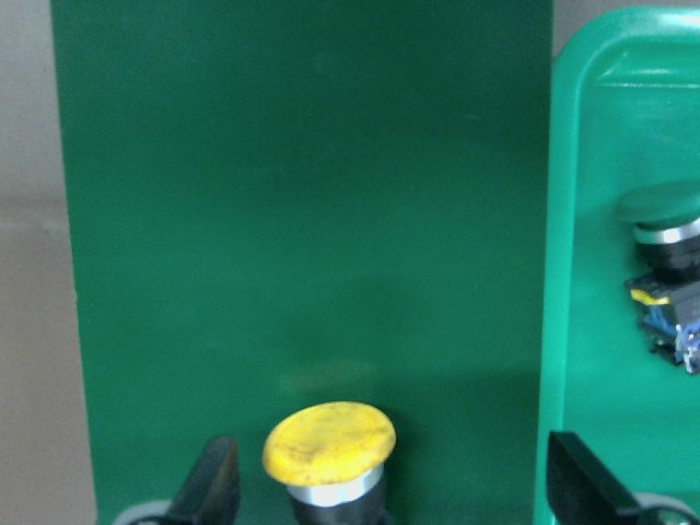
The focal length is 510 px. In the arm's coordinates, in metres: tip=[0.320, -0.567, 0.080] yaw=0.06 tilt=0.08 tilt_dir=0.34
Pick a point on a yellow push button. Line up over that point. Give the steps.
Yellow push button: at (328, 443)
Spot straight below the gripper: (389, 445)
Gap right in the image ≈ -0.019 m
Gap up in the image ≈ 0.005 m
Image right, in the arm's axes = (cos(yaw), sin(yaw)) = (cos(0.06), sin(0.06)) = (0.998, 0.060)
Image up, in the arm's axes = (-sin(yaw), cos(yaw)) = (-0.060, 0.998)
Move = gap right * image right + gap up * image up = -0.019 * (0.998, 0.060) + 0.005 * (-0.060, 0.998) = (-0.019, 0.004) m
New position = tip + move = (0.320, -0.567) + (-0.019, 0.004) = (0.301, -0.563) m
Length of the move = sqrt((-0.019)^2 + 0.004^2) = 0.019 m
Lined up to begin with (within 0.02 m)? 0.019 < 0.02, so yes
